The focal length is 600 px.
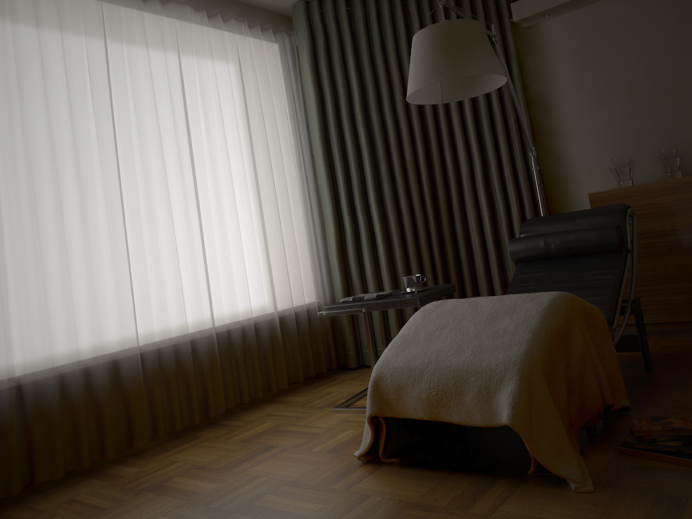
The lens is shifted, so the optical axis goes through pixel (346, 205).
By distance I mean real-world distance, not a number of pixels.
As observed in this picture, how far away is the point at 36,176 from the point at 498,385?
6.85ft

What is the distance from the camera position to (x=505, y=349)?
6.30 feet

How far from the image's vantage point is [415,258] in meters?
3.95

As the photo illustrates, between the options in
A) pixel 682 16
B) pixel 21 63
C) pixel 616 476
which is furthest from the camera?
pixel 682 16

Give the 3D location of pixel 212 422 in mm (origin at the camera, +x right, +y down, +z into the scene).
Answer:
(-698, 1132, 3124)

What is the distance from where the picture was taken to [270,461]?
93.5 inches

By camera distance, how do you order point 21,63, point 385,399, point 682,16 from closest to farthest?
1. point 385,399
2. point 21,63
3. point 682,16

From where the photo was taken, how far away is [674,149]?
137 inches

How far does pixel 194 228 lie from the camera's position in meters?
3.18

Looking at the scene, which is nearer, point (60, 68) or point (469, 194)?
point (60, 68)

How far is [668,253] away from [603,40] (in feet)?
4.94

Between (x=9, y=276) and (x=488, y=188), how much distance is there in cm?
293

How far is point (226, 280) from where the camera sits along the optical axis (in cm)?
330

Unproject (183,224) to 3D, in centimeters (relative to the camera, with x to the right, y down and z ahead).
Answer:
(-86, 10, 315)

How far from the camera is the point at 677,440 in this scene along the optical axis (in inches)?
73.2

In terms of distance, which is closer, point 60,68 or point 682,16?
point 60,68

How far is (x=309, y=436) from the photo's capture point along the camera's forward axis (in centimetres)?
261

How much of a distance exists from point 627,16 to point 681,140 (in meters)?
0.88

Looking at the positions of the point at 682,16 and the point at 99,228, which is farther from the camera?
the point at 682,16

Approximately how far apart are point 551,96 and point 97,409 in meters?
3.46

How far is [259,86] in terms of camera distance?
3.79m

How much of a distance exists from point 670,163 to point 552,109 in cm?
98

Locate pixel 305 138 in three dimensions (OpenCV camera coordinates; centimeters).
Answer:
(-27, -45, 401)
